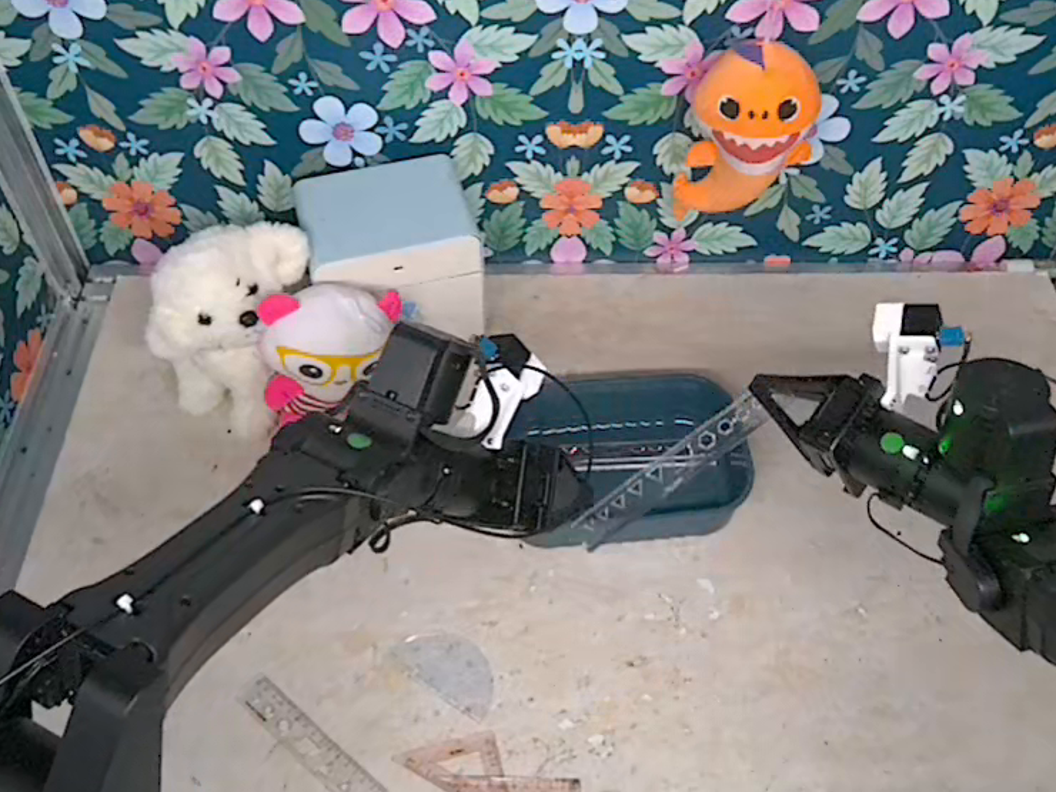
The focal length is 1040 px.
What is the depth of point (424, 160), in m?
1.128
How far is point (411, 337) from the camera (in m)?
0.690
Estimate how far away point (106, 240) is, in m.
1.238
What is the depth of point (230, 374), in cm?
103.2
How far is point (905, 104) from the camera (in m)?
1.100
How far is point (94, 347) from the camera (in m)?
1.165
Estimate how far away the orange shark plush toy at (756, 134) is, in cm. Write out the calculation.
Endpoints: (699, 124), (813, 143)
Real span ≈ 11.2 cm
Span in the image = sqrt((813 - 699)^2 + (143 - 124)^2) = 116 px
Distance = focal length * real span / span in the image = 1040 * 11.2 / 116 = 100.4 cm
